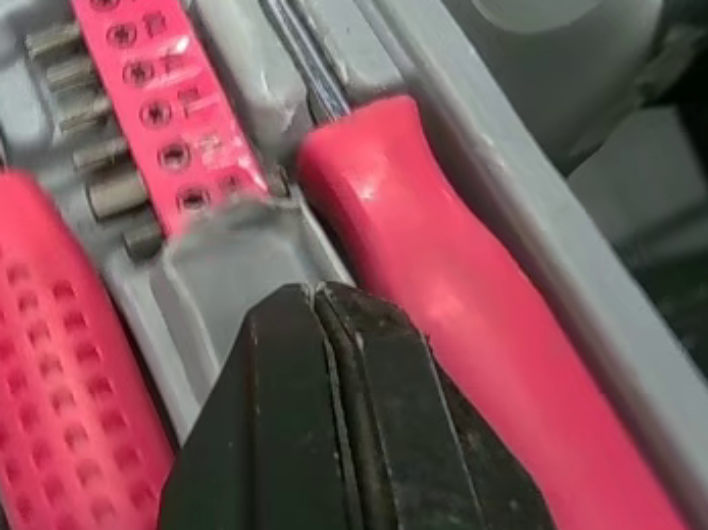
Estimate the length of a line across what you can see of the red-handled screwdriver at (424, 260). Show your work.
Actual size ≈ 1.6 cm
Opposite edges: (376, 291), (481, 224)
Size in pixels = sqrt((481 - 376)^2 + (291 - 224)^2) = 125 px
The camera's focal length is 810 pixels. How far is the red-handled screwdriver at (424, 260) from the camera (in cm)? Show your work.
Depth = focal length * actual size / size in pixels = 810 * 1.6 / 125 = 10.4 cm
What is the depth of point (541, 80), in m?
0.263
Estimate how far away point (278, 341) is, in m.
0.078
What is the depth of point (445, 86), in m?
0.113
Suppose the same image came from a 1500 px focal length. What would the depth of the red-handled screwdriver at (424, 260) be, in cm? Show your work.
Depth = focal length * actual size / size in pixels = 1500 * 1.6 / 125 = 19.2 cm
